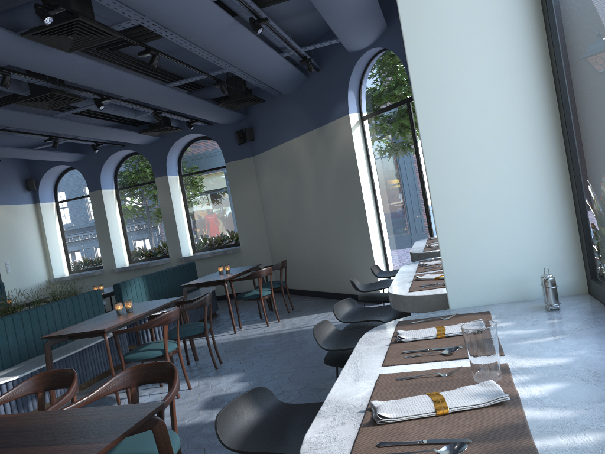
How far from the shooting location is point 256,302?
9.49 metres

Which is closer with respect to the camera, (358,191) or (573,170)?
(573,170)

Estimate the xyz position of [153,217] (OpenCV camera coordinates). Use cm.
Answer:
(-324, -21, 1138)

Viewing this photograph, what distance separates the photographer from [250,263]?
10323 millimetres

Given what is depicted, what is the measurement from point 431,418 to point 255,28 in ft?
15.6

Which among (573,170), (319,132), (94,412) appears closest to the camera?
(573,170)

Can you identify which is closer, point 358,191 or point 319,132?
point 358,191

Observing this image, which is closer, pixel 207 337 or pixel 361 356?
pixel 361 356

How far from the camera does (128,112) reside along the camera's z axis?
28.9 feet

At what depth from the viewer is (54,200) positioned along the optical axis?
11986 mm

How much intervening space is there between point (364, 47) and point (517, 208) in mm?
5277

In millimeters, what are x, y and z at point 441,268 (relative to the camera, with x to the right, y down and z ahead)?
(792, 235, 2993)

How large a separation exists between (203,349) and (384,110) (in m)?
3.84

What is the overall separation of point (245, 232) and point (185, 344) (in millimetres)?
4625

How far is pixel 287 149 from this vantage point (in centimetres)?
892

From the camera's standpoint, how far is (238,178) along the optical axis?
1026 cm

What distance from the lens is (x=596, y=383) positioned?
3.56 ft

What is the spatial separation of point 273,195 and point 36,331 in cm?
498

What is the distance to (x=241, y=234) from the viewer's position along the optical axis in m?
10.3

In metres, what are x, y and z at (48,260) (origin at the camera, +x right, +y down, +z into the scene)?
(-5.63, 0.74, 11.60)

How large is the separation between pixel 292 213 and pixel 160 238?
370cm

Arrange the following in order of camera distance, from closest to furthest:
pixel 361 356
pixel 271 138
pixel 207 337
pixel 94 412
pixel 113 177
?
pixel 361 356
pixel 94 412
pixel 207 337
pixel 271 138
pixel 113 177

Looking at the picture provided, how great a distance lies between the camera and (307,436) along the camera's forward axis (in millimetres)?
1081
